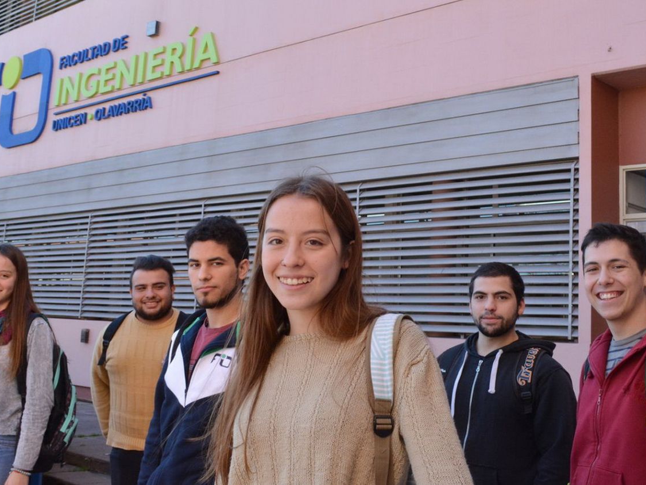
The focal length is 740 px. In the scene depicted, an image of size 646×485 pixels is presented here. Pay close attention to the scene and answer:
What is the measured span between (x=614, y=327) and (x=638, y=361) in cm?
35

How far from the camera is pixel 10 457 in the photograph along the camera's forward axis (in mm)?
4302

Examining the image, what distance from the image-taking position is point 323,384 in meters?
2.02

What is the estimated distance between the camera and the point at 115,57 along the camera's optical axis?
513 inches

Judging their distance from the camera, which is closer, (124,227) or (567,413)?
(567,413)

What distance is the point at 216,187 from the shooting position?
10971 millimetres

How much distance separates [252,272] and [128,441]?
2.62 metres

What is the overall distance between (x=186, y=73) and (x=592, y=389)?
9.73 meters

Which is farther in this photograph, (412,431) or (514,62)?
(514,62)

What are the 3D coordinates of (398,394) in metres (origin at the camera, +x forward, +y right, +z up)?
(1.91, 0.20, -0.39)

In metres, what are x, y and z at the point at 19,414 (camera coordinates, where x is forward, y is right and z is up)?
(4.38, -1.77, -1.01)

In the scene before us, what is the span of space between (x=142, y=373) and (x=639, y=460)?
310 cm

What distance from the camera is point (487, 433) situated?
3865 millimetres

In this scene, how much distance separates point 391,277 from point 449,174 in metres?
1.42

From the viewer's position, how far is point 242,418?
7.00 ft

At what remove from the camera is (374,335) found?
201cm

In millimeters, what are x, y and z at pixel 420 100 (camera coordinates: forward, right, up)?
(8667, 1153, 1671)

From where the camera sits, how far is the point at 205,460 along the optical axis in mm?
2833

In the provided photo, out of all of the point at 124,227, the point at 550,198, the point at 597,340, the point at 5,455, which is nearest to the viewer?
the point at 597,340

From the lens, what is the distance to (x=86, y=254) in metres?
13.1

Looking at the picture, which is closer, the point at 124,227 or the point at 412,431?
the point at 412,431

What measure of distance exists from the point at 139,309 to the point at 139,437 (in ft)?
2.77

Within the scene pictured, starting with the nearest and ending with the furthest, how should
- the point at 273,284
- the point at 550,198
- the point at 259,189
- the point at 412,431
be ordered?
the point at 412,431, the point at 273,284, the point at 550,198, the point at 259,189
